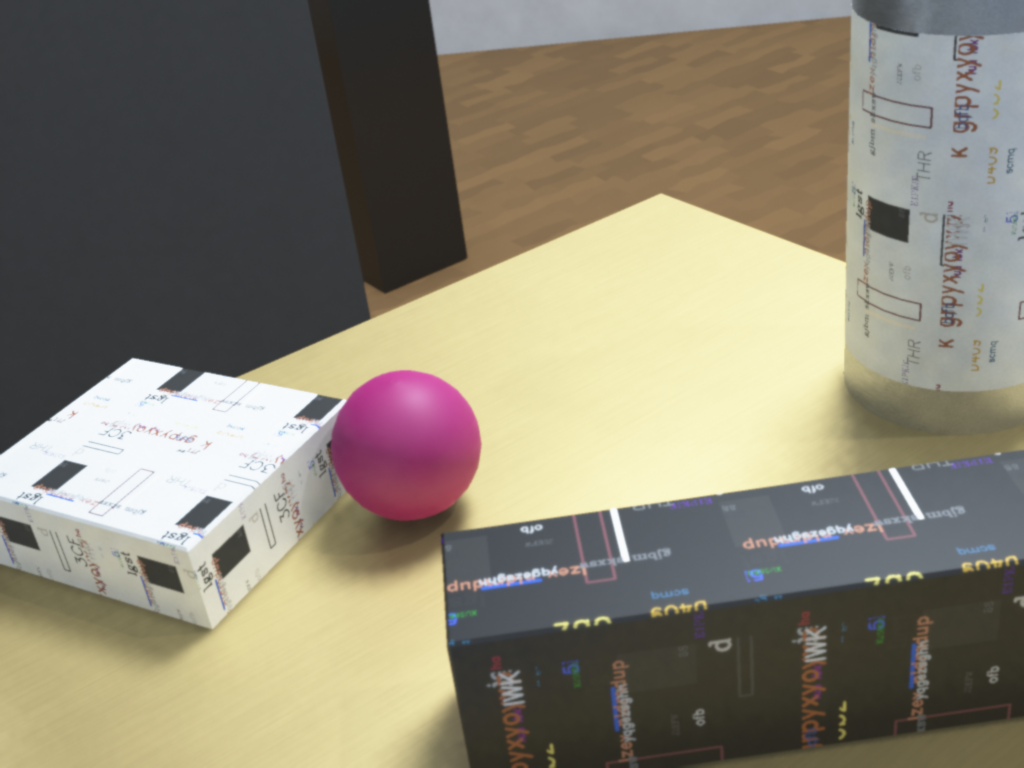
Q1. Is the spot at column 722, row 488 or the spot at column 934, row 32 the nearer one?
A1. The spot at column 934, row 32.

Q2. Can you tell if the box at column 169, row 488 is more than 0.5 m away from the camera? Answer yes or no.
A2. No.

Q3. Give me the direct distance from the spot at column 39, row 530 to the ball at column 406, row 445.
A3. ~0.106 m.

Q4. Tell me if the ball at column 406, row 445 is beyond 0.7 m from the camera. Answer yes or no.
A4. No.

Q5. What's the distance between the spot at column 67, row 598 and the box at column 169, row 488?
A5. ~0.045 m.

